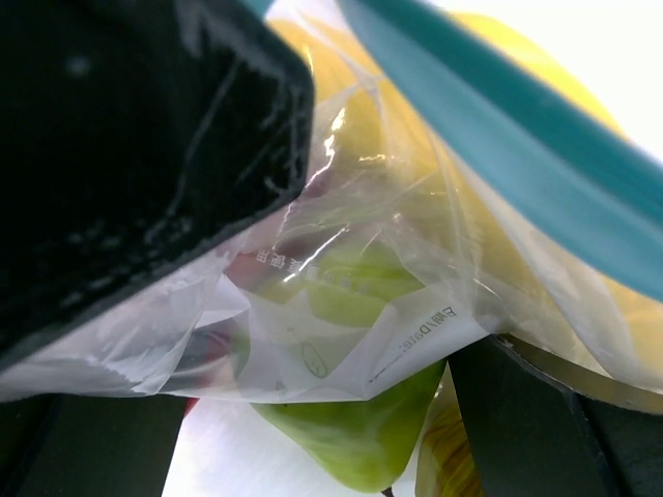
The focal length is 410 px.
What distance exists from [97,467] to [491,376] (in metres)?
0.096

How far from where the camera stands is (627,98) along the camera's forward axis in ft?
0.563

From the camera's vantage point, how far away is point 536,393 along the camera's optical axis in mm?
86

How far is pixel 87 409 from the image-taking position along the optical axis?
7.9 centimetres

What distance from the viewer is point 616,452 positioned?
0.205ft

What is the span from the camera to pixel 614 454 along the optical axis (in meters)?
0.063

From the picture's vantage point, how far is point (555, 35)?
0.177 metres

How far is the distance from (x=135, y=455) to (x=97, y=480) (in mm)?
16

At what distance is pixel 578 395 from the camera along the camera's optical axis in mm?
72

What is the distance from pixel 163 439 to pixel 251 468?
3.10 inches

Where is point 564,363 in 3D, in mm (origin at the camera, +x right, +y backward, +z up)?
(52, -89, -25)

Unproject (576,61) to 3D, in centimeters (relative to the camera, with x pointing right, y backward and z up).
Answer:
(10.7, -17.5, 8.3)

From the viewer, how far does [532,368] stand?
8.7 cm

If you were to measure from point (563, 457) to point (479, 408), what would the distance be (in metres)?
0.041

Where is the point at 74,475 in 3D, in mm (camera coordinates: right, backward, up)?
(-49, -76, -42)

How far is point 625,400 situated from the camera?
0.209 ft
